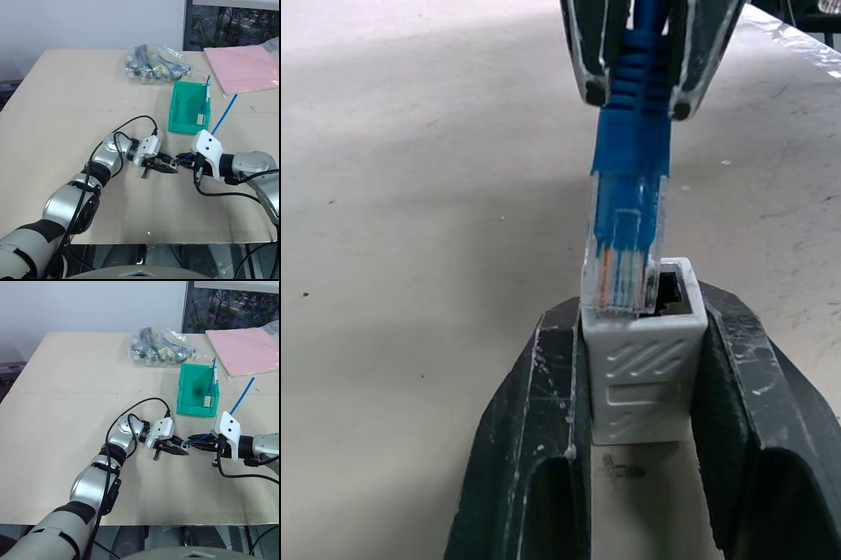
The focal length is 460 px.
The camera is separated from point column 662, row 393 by 0.080 m.
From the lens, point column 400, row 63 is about 0.253 m away.
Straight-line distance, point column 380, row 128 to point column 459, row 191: 0.067 m.
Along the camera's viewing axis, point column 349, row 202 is 0.162 m out.
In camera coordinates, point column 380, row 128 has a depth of 0.200 m.
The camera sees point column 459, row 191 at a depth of 0.161 m.
